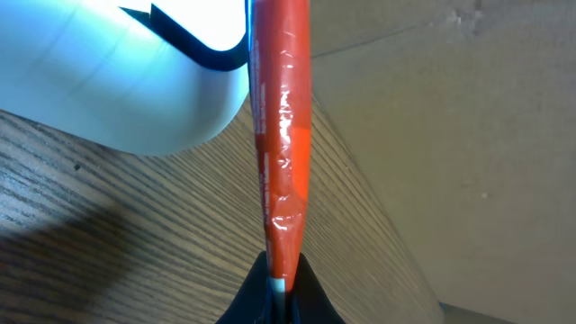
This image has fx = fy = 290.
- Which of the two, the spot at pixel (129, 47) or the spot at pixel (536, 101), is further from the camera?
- the spot at pixel (536, 101)
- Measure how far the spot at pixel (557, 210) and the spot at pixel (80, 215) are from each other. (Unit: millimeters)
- 360 millimeters
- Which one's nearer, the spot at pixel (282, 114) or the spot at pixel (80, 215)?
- the spot at pixel (282, 114)
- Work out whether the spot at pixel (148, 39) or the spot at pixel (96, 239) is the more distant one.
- the spot at pixel (96, 239)
